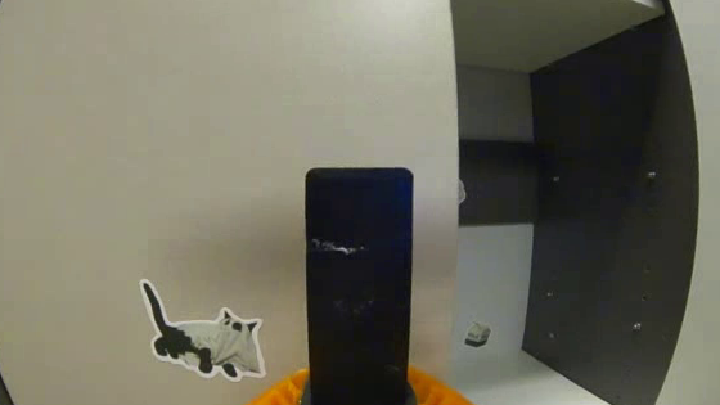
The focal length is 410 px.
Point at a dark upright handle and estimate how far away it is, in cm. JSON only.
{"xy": [359, 304], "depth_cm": 11.2}
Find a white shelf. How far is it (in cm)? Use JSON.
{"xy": [540, 1], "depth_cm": 28.9}
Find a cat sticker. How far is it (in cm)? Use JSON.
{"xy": [206, 340], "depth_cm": 16.3}
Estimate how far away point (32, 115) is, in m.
0.152
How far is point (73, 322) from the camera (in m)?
0.156
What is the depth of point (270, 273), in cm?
15.9
